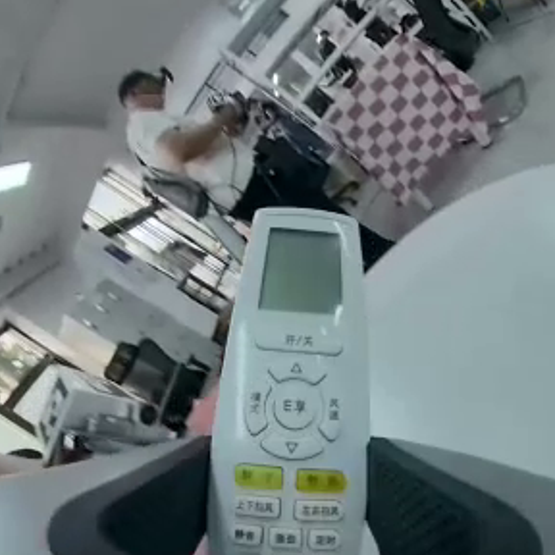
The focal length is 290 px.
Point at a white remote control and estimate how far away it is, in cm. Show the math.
Pixel: (288, 390)
Endpoints: (217, 405), (369, 409)
Size in the image = √((369 - 217)² + (409 - 405)²) = 152 px
Actual size ≈ 5.1 cm
Depth = focal length · actual size / size in the image = 290 · 5.1 / 152 = 9.7 cm
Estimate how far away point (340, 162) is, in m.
2.886
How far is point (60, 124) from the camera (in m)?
2.111
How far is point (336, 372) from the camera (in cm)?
9.6
